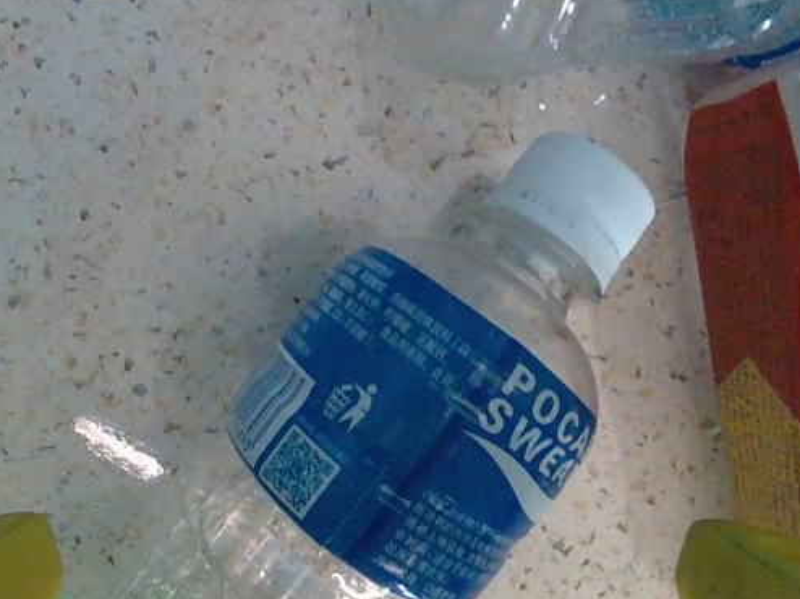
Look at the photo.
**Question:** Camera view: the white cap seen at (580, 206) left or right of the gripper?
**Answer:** Right.

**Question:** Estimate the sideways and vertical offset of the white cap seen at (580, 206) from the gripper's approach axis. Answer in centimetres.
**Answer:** Right: 4.2 cm, then up: 3.6 cm.

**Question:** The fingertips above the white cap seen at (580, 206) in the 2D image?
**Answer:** No.

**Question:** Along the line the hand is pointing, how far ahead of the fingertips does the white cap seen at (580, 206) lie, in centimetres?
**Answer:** About 5.4 cm.

